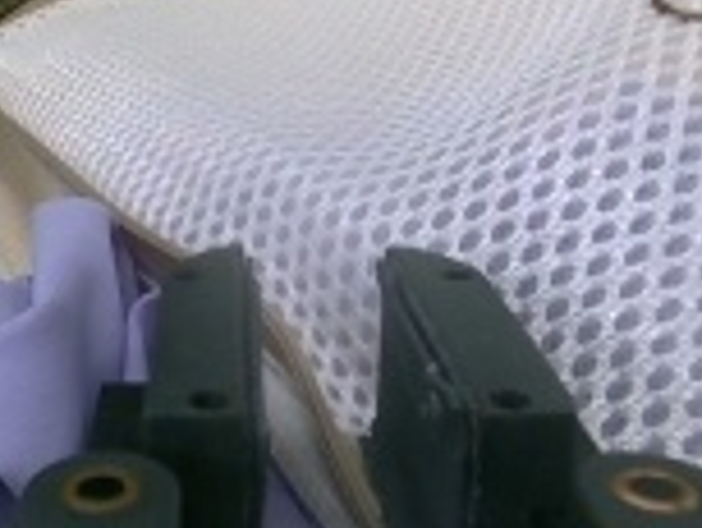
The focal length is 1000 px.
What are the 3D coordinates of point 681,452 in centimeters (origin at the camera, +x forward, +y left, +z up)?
(10.4, -3.2, -1.9)

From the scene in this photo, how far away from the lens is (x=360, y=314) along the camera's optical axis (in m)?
0.135

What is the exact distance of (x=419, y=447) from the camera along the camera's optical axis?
90 mm

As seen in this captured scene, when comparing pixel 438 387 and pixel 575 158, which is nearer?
pixel 438 387

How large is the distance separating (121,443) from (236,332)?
0.046ft

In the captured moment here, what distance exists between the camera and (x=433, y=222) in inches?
5.88

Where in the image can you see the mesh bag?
(676, 135)

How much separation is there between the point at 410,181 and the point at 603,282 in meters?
0.044

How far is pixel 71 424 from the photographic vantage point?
0.098m

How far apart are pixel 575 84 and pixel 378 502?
3.73 inches

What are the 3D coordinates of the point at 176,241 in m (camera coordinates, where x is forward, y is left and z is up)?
(0.162, 0.029, 0.004)

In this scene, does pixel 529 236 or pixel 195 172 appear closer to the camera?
pixel 529 236

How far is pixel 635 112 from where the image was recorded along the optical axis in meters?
0.161

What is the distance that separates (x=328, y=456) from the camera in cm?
11.7

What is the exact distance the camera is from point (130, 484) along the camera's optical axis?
7.0 centimetres

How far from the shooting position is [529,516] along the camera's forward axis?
0.260ft

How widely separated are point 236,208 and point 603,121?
5.9 centimetres

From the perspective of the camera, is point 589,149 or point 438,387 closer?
point 438,387
